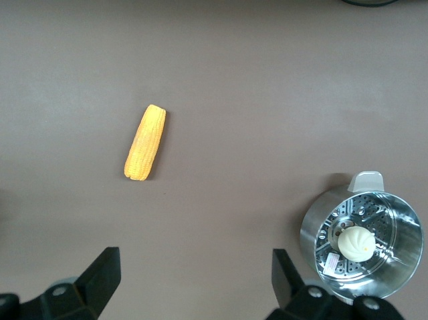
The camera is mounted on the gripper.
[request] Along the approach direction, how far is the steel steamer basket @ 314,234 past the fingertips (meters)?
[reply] That'd be 0.346 metres.
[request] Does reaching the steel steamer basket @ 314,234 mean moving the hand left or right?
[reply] The steel steamer basket @ 314,234? right.
